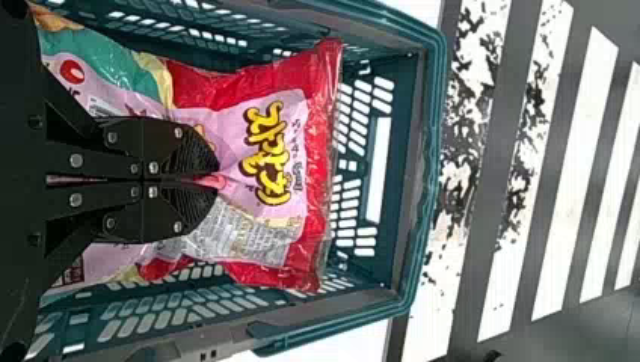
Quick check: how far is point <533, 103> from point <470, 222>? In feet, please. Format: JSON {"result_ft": 2.9}
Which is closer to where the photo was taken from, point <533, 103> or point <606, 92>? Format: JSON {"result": "point <533, 103>"}
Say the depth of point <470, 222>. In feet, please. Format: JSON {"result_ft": 6.2}
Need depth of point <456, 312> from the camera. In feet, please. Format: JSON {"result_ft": 6.4}
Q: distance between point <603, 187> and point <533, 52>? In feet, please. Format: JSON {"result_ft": 5.9}
